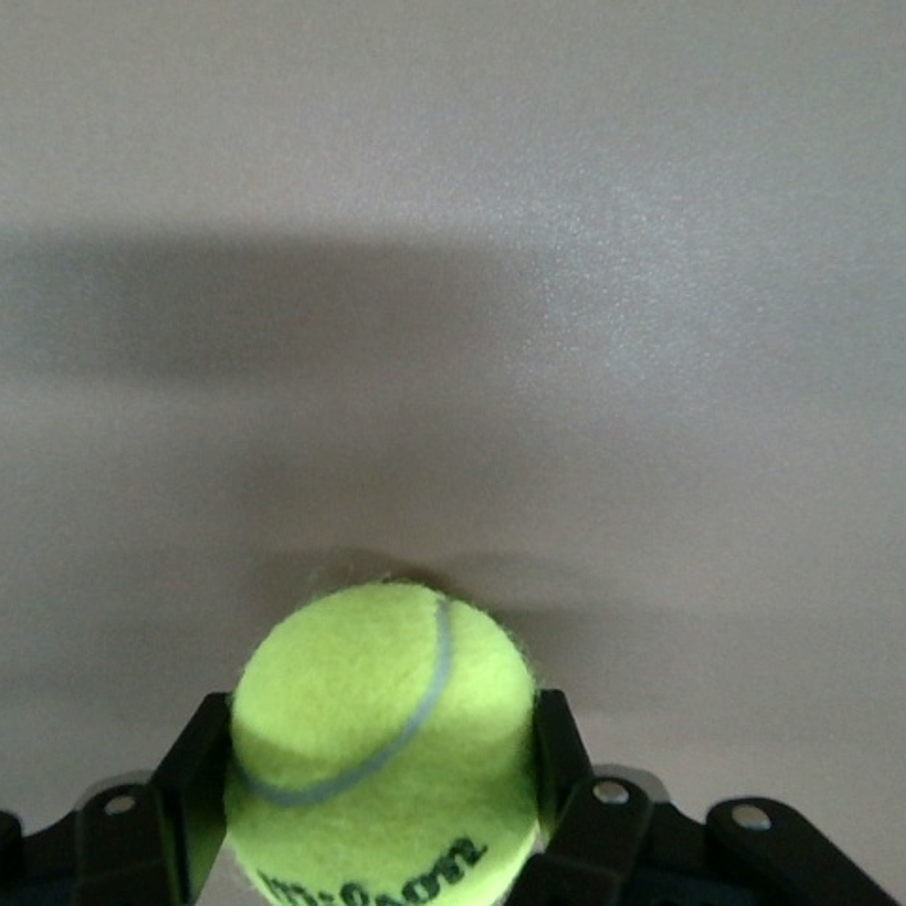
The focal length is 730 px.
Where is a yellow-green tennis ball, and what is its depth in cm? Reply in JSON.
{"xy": [384, 791], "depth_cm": 11.9}
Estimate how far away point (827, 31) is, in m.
0.152
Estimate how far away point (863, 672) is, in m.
0.184
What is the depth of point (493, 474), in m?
0.171
